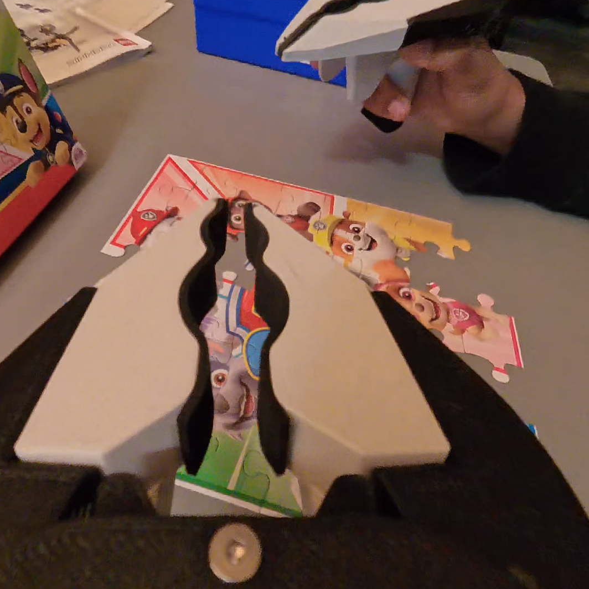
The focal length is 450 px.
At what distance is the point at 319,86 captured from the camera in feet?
1.519

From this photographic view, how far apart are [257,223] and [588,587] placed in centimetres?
9.2

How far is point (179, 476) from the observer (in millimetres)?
204

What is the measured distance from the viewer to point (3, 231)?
0.776 feet

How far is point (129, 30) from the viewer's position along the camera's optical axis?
475mm

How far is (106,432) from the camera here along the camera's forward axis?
2.62 inches

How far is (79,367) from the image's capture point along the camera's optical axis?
7.5cm

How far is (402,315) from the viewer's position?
9.3 cm

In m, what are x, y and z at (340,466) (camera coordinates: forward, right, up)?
(0.071, 0.006, -0.025)

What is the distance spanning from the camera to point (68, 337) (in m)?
0.080

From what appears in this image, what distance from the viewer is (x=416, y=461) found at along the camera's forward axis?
69 millimetres

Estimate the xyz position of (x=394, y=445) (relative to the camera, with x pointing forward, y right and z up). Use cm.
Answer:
(7.1, 1.4, -2.1)

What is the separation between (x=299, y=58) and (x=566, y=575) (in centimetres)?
22.1

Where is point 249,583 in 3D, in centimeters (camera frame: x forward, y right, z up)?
(5.2, -0.5, -3.1)
